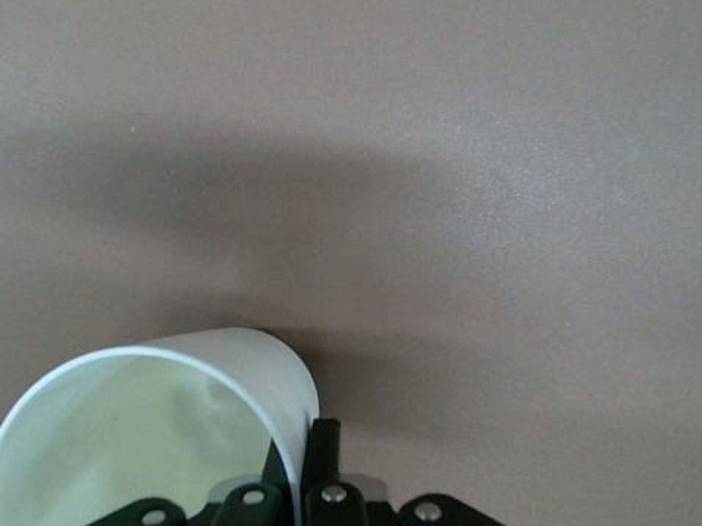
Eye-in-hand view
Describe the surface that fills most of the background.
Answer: A plain, smooth greyish-brown surface
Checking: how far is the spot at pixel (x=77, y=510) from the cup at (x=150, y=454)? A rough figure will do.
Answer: 3 cm
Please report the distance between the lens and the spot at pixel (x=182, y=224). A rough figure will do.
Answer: 20 cm
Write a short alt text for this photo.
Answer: A robot gripper holds a white cup by its rim above a plain surface.
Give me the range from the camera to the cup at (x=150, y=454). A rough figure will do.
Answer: 19 cm
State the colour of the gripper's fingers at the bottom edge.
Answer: The gripper's fingers are black.
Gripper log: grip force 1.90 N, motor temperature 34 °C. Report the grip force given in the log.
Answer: 1.90 N
